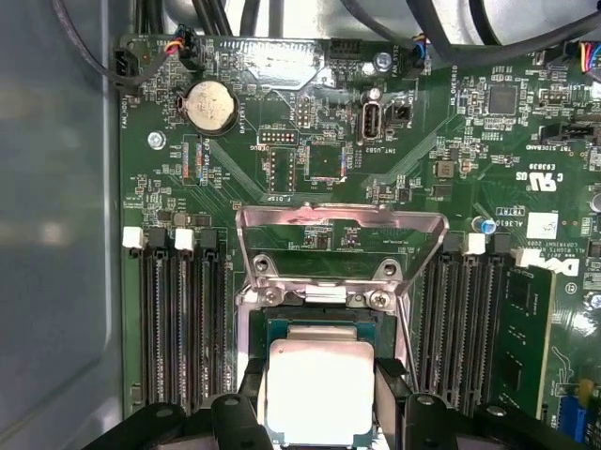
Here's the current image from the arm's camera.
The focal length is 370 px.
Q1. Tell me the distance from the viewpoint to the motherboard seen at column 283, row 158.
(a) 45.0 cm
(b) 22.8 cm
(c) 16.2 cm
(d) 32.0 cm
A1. (c) 16.2 cm

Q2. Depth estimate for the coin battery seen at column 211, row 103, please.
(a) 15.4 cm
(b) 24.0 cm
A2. (a) 15.4 cm

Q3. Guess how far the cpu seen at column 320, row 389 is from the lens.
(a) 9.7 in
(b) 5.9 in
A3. (b) 5.9 in

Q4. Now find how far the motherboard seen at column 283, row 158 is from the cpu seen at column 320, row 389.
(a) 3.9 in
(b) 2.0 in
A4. (a) 3.9 in

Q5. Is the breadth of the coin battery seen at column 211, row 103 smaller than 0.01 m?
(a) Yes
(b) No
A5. (b) No

